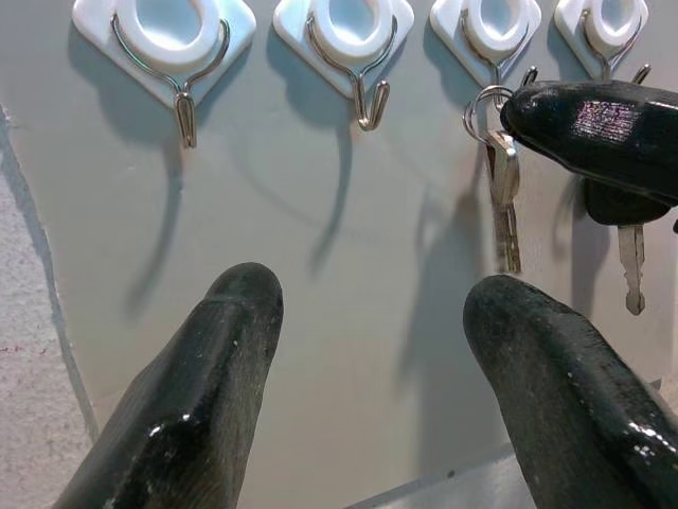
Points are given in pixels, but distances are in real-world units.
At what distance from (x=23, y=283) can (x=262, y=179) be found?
0.084 m

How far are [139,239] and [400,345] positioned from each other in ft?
0.368

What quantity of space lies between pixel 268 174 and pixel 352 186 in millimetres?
33

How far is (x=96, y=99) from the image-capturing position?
0.133 meters

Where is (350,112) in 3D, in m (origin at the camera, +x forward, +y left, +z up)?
(0.162, -0.003, 0.053)

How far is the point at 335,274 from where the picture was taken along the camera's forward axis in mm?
171

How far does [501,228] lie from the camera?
195 millimetres

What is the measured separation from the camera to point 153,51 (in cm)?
13.3

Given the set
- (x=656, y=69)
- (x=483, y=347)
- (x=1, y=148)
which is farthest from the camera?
(x=656, y=69)

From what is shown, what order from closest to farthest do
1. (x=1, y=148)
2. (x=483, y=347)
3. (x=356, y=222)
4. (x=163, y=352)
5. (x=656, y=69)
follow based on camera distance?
(x=163, y=352) < (x=483, y=347) < (x=1, y=148) < (x=356, y=222) < (x=656, y=69)

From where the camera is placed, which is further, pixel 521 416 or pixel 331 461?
pixel 331 461

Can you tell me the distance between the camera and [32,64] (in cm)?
12.6

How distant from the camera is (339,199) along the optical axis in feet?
0.547

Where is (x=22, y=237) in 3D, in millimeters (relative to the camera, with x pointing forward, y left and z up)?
(136, 102, 5)

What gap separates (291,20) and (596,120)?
4.15 inches

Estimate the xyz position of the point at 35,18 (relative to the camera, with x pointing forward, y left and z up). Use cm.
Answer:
(12.5, 8.9, 6.8)

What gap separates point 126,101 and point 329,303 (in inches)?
3.94

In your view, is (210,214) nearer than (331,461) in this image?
Yes

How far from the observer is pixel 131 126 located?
13.8 centimetres

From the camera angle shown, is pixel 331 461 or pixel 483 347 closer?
pixel 483 347

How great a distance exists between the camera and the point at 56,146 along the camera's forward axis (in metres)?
0.133

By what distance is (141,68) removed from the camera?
0.133 m

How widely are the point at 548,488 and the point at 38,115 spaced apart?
16.1cm
